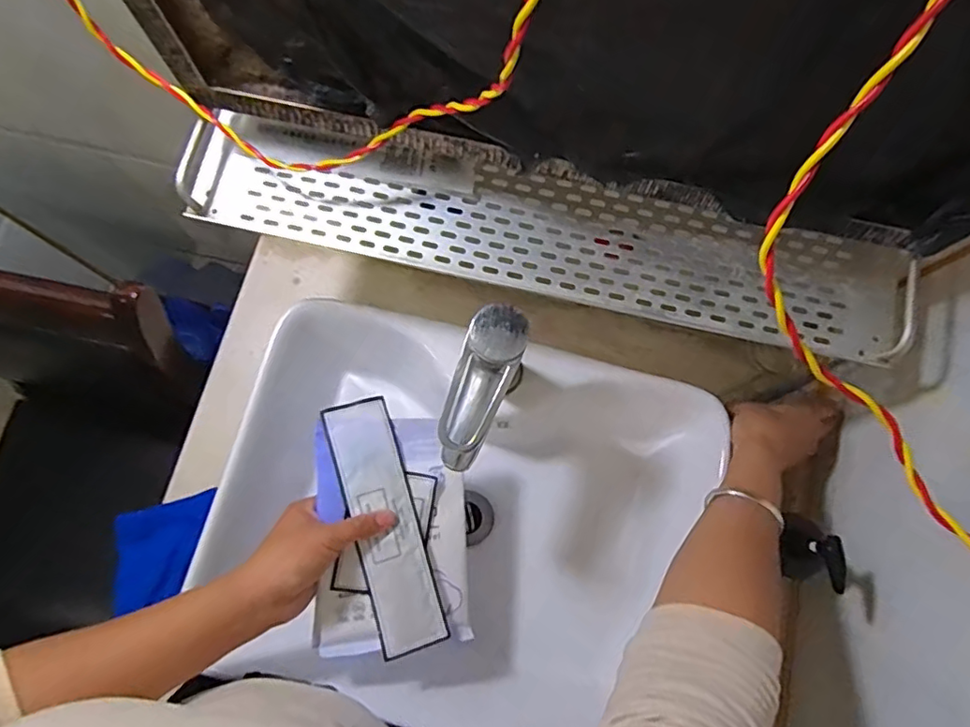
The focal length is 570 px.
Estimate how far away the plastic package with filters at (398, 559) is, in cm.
51.2
